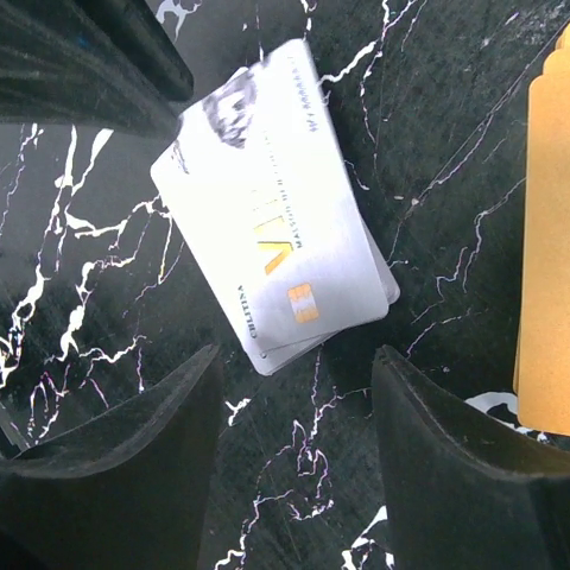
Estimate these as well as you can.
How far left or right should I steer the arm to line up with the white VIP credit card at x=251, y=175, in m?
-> Left 0.014 m.
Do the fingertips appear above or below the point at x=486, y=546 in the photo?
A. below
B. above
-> B
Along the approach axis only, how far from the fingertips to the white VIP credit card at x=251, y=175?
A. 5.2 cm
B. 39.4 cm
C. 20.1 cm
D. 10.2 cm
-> A
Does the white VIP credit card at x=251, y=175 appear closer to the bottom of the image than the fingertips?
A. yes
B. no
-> B
